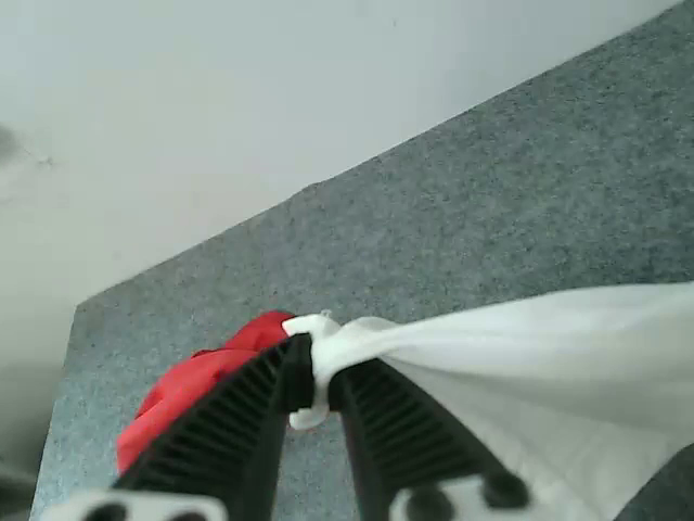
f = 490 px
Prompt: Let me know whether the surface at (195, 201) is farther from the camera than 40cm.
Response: yes

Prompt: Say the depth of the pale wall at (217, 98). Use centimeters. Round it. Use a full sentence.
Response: The distance from the camera to the pale wall at (217, 98) is 49cm.

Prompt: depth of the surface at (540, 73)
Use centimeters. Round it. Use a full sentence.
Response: In camera coordinates, the surface at (540, 73) has a depth of 51cm.

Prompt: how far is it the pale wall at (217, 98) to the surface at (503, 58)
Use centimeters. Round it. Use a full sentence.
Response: In the real scene, the pale wall at (217, 98) and the surface at (503, 58) are separated by 29cm, point to point.

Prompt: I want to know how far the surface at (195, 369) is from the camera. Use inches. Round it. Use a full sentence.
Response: The estimated depth of the surface at (195, 369) from the camera is 17in.

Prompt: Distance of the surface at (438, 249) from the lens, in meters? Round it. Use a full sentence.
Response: Measured from the camera, the surface at (438, 249) is 0.47m away.

